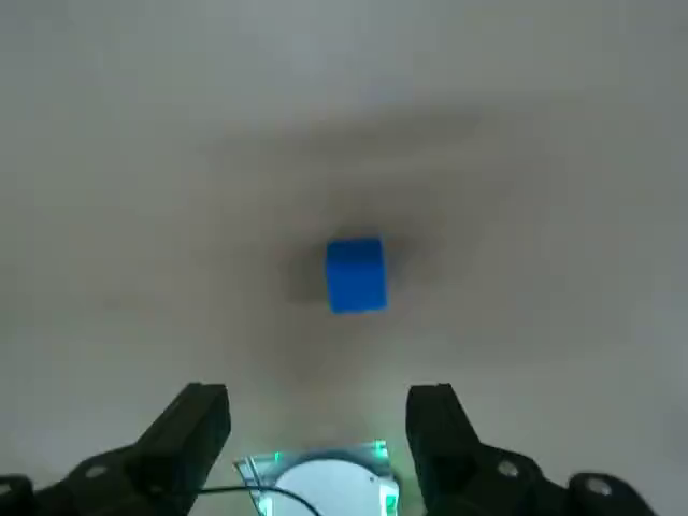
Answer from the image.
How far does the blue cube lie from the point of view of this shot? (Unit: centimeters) 34.5 centimeters
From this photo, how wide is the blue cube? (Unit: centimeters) 4.8 centimeters
